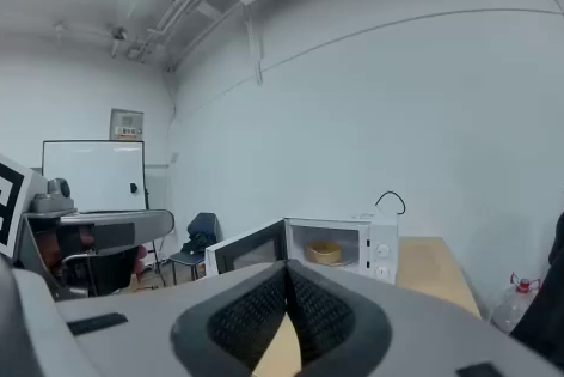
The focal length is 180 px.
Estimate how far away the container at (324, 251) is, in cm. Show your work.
Physical span ≈ 13.9 cm
Opposite edges: (307, 253), (341, 253)
Apparent span = 341 - 307 = 34 px
Depth = focal length × physical span / apparent span = 180 × 13.9 / 34 = 73.6 cm
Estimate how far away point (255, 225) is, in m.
1.463
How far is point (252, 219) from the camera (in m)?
1.475
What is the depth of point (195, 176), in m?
1.899
